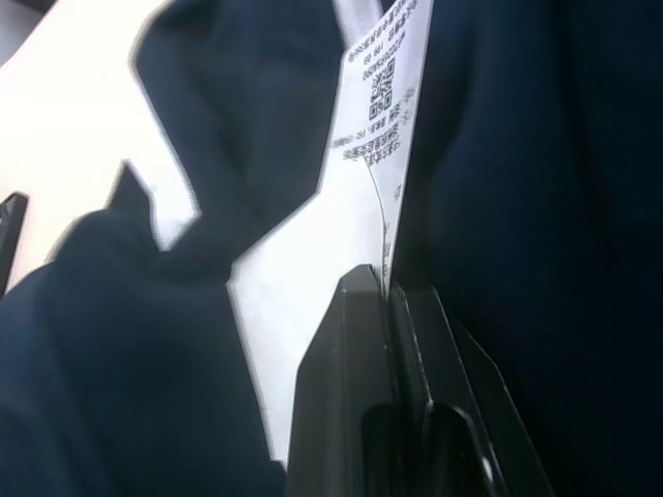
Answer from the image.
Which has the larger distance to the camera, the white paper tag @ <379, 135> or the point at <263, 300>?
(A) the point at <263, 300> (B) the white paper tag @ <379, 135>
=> A
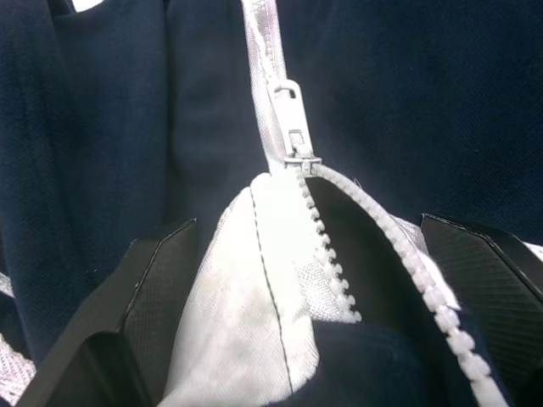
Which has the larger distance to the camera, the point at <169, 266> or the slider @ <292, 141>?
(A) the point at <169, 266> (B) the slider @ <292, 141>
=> B
